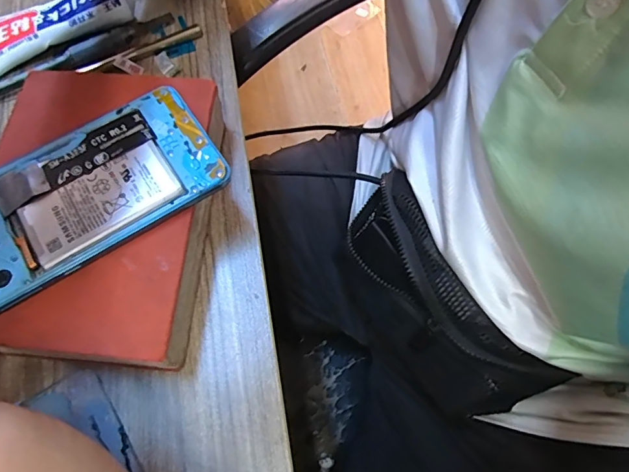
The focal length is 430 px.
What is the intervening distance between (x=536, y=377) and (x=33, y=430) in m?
0.306

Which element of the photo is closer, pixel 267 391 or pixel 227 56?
pixel 267 391

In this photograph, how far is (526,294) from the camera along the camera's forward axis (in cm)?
28.8

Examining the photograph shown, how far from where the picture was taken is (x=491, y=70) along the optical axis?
247 mm

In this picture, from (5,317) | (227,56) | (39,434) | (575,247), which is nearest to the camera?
(39,434)

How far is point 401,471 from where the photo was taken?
0.365 metres

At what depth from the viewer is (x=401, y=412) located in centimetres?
40.0

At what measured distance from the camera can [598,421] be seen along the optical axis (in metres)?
0.336

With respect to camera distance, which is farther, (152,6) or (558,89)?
(152,6)

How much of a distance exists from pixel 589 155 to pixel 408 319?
0.591ft

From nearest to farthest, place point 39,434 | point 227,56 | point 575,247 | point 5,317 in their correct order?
point 39,434 → point 5,317 → point 575,247 → point 227,56

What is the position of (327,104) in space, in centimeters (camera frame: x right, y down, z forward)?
(3.4, -36.7, 122.0)

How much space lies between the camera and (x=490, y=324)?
0.305m

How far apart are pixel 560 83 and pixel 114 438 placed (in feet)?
0.912

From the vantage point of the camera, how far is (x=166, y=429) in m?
0.214

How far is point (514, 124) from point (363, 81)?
1.063 metres

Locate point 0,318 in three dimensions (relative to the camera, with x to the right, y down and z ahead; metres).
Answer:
(-0.147, 0.039, 0.192)

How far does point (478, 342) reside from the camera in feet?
1.027

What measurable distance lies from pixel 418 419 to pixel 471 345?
109 mm

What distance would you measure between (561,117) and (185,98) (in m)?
0.194

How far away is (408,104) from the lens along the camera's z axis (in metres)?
0.349

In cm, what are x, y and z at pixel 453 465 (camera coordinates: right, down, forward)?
(11.0, 18.2, 35.6)

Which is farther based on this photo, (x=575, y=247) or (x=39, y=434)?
(x=575, y=247)
